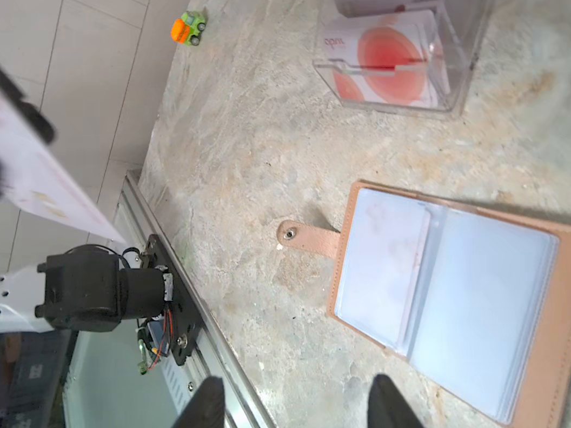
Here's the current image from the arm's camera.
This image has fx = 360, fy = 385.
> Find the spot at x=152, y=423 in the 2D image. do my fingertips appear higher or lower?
higher
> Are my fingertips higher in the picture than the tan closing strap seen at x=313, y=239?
no
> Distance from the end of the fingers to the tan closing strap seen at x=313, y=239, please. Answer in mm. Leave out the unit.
226
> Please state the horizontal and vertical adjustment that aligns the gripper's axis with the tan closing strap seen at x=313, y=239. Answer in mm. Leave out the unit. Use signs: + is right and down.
(16, 96)
